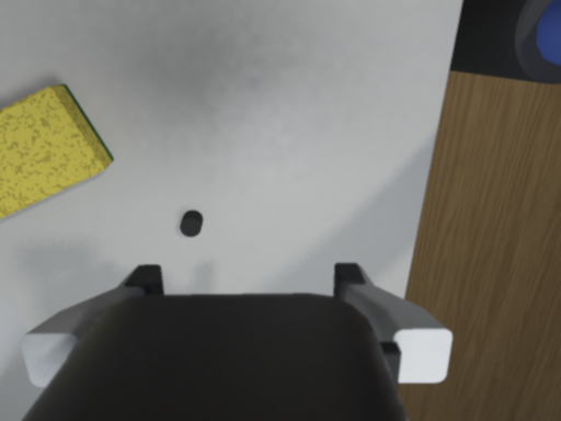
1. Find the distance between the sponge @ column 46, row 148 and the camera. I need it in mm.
310
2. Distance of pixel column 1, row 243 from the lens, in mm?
372
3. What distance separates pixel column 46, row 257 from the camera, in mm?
381
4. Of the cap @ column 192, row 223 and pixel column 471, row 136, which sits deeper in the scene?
pixel column 471, row 136
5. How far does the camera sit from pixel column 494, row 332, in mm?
1548
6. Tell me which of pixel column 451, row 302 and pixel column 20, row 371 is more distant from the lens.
pixel column 451, row 302
